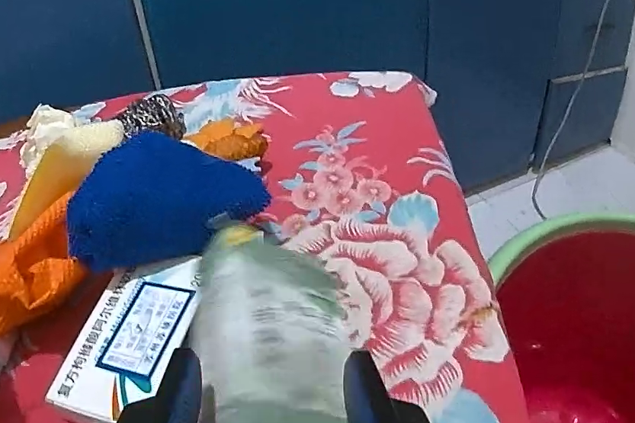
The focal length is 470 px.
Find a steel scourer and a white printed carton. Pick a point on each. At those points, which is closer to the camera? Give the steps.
Steel scourer: at (154, 116), depth ≈ 30.1 cm
White printed carton: at (131, 341), depth ≈ 18.5 cm
Comparison: 18.5 < 30.1
Answer: white printed carton
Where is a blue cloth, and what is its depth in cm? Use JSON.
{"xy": [161, 203], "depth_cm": 19.4}
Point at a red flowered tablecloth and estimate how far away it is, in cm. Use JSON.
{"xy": [398, 150], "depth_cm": 29.2}
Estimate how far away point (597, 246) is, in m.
0.262
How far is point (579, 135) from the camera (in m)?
1.072
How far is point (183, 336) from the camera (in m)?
0.184
